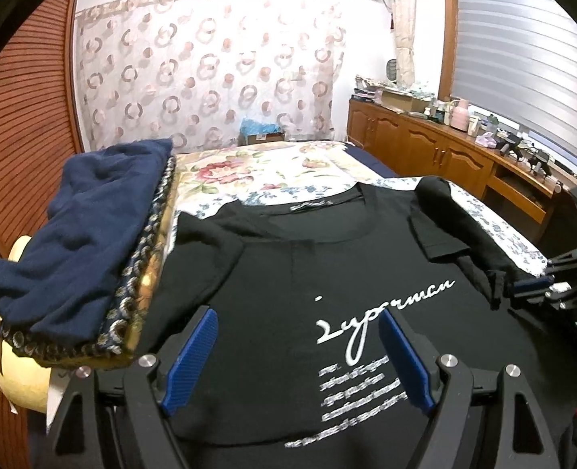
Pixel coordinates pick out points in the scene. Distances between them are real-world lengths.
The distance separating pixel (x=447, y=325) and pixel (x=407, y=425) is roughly 10.1 centimeters.
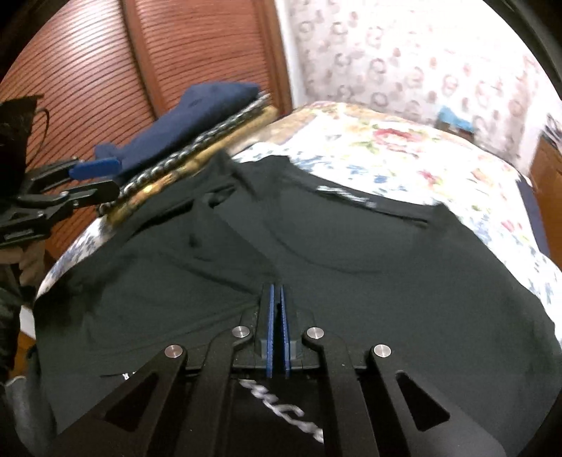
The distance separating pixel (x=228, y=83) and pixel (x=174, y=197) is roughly 19.8 centimeters.
